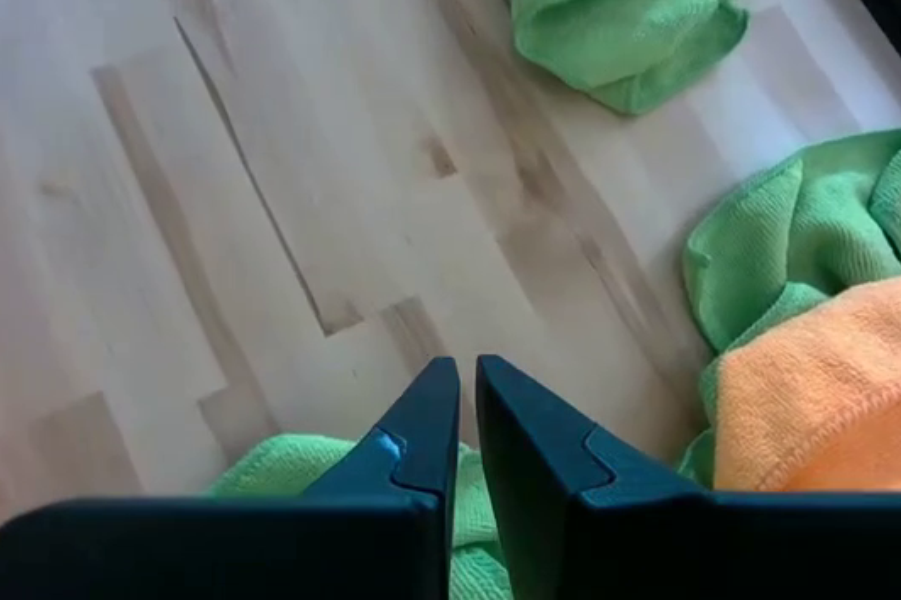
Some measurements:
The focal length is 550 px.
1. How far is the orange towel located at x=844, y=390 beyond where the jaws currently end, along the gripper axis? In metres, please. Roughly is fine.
approx. 0.07 m
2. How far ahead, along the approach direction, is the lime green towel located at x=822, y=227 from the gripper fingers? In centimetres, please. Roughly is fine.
approx. 15 cm
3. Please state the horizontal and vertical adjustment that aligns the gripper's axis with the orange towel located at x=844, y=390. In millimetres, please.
right by 137 mm, down by 44 mm
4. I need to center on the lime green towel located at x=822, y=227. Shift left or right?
right
